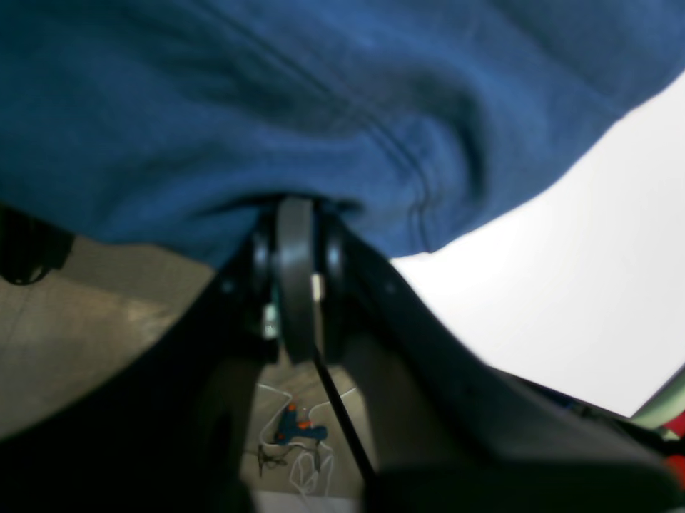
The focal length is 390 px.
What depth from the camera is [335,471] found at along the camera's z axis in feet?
4.82

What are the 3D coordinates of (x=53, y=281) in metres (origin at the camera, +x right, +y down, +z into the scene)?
(-0.613, 0.052, 0.780)

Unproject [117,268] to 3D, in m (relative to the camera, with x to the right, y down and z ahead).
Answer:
(-0.491, 0.026, 0.814)

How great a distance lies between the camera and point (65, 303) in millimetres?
809

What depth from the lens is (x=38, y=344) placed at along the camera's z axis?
82.9 centimetres

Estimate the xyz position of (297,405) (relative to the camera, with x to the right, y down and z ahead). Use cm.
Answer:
(-14.9, 48.3, 126.0)

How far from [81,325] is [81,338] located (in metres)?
0.03

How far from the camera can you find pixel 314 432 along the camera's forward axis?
1.34 metres

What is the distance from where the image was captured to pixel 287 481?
4.609ft

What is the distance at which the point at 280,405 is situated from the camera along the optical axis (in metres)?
1.24

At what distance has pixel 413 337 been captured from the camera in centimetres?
6.9

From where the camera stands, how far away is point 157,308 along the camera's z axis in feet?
2.92

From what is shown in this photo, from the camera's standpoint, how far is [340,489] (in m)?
1.52
